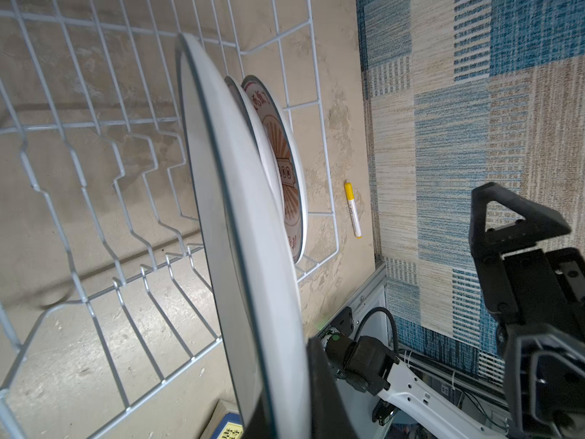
Operator: Judging from the image, how far is the yellow marker at (353,209) from point (434,25) (mm)?
Robot: 399
Operator: Judging from the image, how far is the held plate at (237,212) from point (438,420) (mm)?
Robot: 531
Operator: Judging from the image, how far is point (253,295) from point (265,50) (mm)?
Robot: 417
Operator: Judging from the image, how far is point (578,207) from point (65,74) (mm)?
Robot: 762
